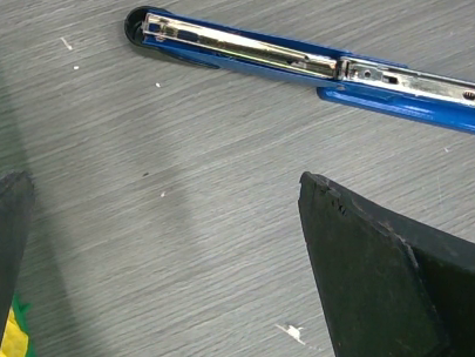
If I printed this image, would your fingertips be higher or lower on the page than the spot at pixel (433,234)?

The fingertips are higher in the image.

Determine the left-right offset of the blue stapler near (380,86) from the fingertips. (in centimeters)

Roughly 13.8 cm right.

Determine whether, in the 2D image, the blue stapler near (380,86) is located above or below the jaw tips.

The blue stapler near (380,86) appears above the jaw tips in the 2D image.

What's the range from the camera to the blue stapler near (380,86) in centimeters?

29.7 cm.

